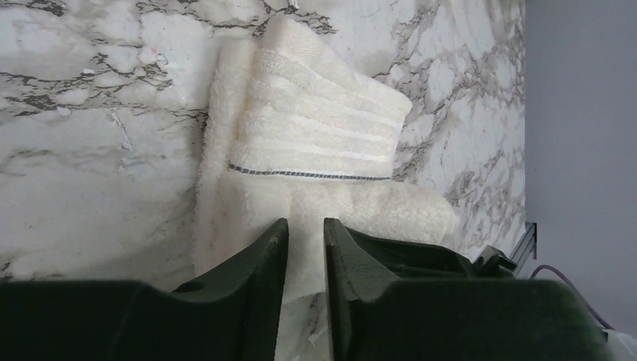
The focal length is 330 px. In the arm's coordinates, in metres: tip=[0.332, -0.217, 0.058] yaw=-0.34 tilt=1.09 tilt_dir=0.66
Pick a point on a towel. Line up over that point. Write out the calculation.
Towel: pixel (301, 135)
Going straight down, the gripper lands at: (293, 223)
Gap right in the image: about 0.019 m
Gap up in the image: about 0.044 m
Image right, in the arm's axes = (cos(yaw), sin(yaw)) = (cos(-0.34), sin(-0.34)) = (0.943, -0.333)
Image up, in the arm's axes = (-sin(yaw), cos(yaw)) = (0.333, 0.943)
Move = gap right * image right + gap up * image up = 0.019 * (0.943, -0.333) + 0.044 * (0.333, 0.943) = (0.033, 0.035) m
New position = tip + move = (0.332, -0.217) + (0.033, 0.035) = (0.365, -0.182) m
Length of the move = sqrt(0.033^2 + 0.035^2) = 0.048 m
Lined up to begin with (within 0.02 m)? 0.048 >= 0.02, so no
